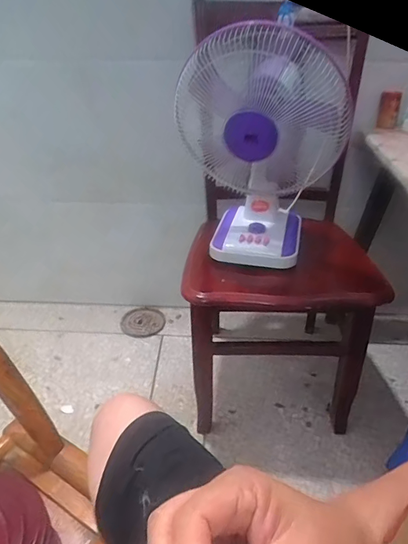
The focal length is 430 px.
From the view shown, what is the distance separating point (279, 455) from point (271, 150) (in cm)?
72.6

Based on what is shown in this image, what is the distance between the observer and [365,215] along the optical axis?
1161 mm

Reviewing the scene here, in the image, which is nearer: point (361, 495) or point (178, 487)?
point (361, 495)

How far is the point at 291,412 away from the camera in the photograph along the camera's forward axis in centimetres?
115.5

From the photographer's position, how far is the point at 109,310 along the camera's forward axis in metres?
1.513

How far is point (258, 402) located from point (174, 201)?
656mm

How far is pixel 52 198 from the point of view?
1.610m

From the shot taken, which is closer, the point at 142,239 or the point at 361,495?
the point at 361,495

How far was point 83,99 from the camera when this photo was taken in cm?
139.2

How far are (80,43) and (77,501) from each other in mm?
1260

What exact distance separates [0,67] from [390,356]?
5.207ft

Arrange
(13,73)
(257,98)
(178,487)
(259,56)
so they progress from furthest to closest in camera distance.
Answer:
1. (13,73)
2. (257,98)
3. (259,56)
4. (178,487)

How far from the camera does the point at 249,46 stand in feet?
2.337

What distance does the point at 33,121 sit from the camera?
1521 mm

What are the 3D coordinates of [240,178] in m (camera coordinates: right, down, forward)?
(0.080, -0.201, 0.925)

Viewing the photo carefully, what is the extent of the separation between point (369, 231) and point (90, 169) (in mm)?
943

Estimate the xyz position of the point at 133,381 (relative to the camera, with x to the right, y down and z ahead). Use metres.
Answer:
(-0.207, 0.321, 1.255)

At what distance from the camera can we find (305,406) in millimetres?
1175

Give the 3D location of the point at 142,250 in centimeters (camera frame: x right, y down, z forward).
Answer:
(-22.3, -7.6, 154.6)

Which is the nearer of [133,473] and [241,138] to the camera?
[133,473]

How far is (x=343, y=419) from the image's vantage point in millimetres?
1035

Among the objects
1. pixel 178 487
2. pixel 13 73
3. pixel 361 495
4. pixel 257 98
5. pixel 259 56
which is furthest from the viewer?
pixel 13 73

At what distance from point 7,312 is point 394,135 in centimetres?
135.5
